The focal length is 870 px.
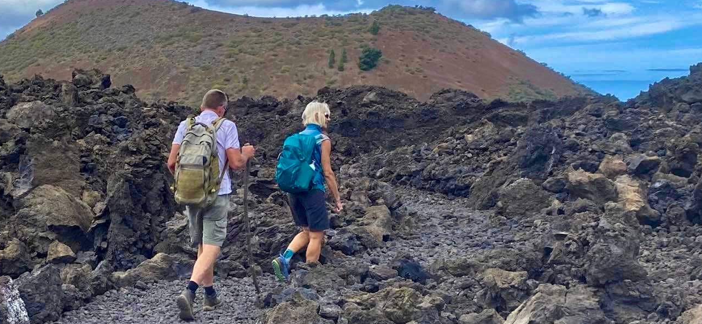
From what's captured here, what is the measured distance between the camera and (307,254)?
8.16 metres

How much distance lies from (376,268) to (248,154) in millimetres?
1906

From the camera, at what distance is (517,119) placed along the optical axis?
20.8 meters

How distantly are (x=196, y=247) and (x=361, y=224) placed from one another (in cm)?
241

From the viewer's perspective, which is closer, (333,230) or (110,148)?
(333,230)

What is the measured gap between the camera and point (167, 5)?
3110 inches

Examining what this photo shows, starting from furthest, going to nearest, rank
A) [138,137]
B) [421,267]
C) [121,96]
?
[121,96]
[138,137]
[421,267]

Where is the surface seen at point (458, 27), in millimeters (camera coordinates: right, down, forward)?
(9426, -11780, 76235)

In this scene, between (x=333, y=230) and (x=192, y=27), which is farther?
(x=192, y=27)

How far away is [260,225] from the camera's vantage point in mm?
9485

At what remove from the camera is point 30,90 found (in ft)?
51.5

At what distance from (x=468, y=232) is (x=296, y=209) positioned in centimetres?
338

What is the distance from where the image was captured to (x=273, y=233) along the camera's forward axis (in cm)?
914

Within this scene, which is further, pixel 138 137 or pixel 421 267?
pixel 138 137

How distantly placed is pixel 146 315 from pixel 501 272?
301 centimetres

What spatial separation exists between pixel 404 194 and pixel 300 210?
245 inches

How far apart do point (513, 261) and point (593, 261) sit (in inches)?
39.9

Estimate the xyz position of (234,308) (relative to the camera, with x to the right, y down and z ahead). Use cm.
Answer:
(-96, 121, 718)

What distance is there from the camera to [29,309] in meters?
6.86

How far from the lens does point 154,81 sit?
180ft

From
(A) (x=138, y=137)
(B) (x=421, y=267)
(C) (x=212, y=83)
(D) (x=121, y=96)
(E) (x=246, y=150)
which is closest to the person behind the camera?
(E) (x=246, y=150)

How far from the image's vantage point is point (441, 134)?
68.4 ft

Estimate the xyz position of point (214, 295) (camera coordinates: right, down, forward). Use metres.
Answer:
(-1.12, 1.10, 7.16)
